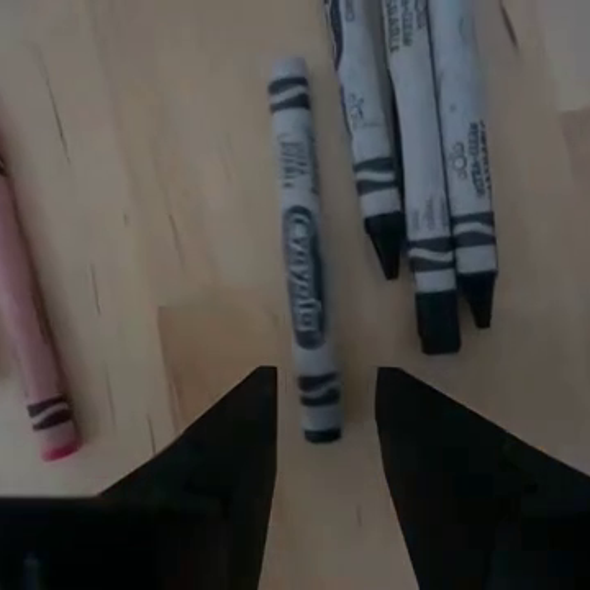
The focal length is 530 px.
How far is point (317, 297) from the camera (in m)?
0.110
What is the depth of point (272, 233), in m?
0.115
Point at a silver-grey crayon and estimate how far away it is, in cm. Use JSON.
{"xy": [290, 87], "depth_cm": 10.9}
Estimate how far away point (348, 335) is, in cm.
11.3
